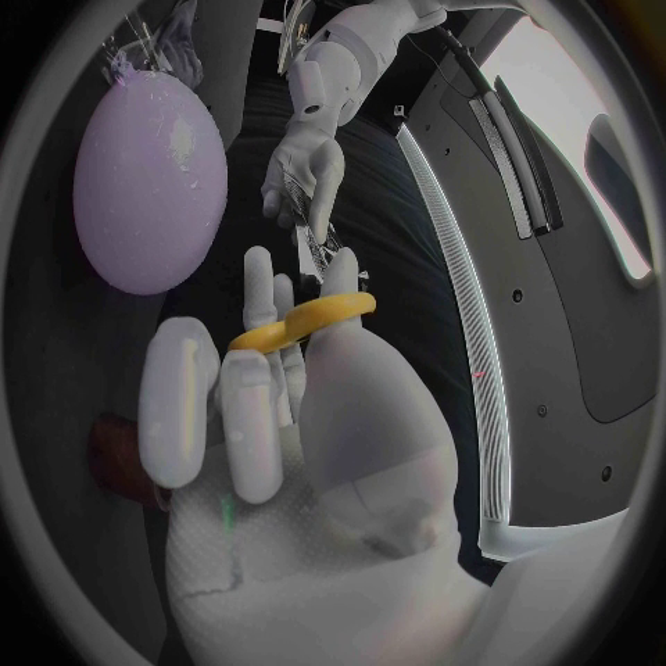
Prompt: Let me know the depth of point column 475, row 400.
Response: Approx. 106.6 cm

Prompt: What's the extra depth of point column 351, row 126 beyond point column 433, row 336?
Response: Approx. 51.0 cm

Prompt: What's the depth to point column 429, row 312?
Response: Approx. 112.7 cm

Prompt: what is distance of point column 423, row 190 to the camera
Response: Approx. 161.4 cm

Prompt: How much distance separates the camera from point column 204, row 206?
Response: Approx. 12.3 cm

